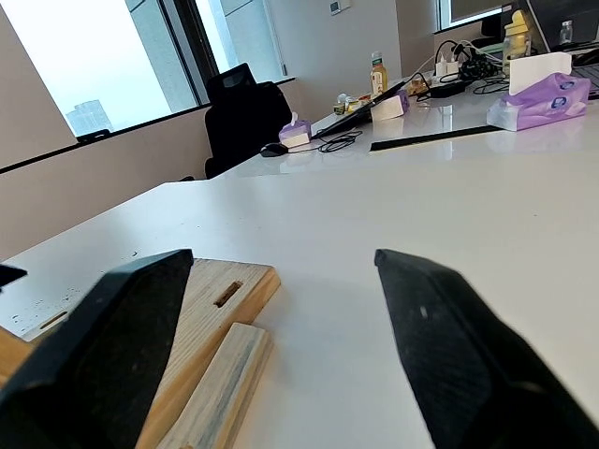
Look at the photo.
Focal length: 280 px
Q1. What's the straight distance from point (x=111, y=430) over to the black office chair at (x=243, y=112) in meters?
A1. 1.702

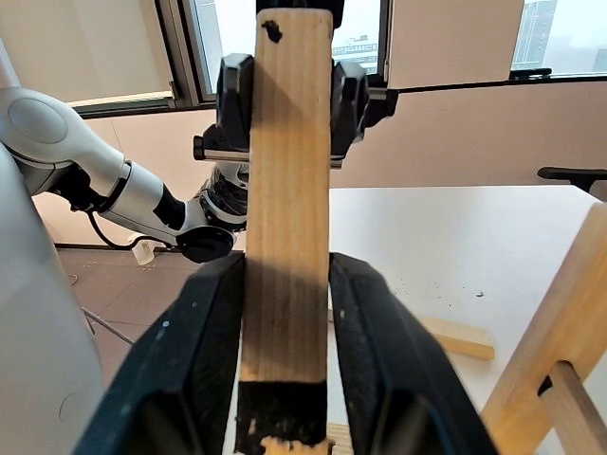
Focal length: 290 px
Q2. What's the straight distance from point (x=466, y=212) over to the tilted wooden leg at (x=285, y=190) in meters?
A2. 0.684

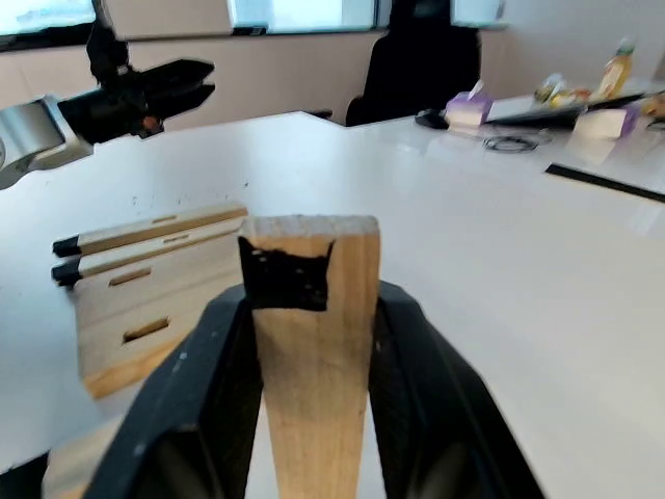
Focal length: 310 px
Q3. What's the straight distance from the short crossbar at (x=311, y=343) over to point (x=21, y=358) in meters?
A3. 0.334

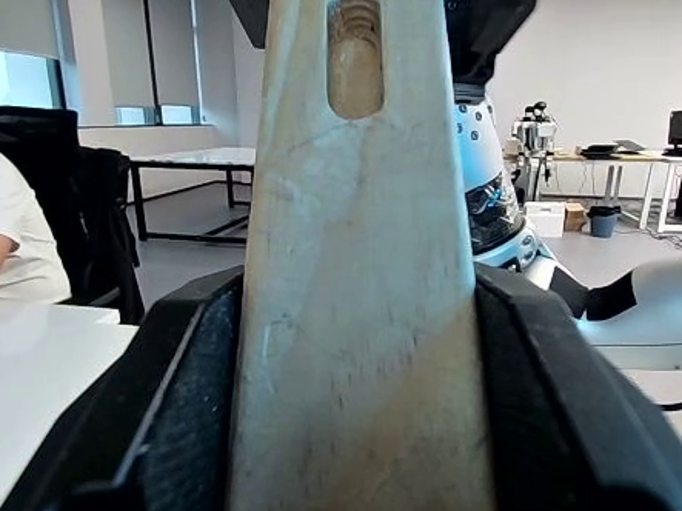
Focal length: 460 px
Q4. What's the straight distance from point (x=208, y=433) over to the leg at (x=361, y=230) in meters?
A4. 0.038

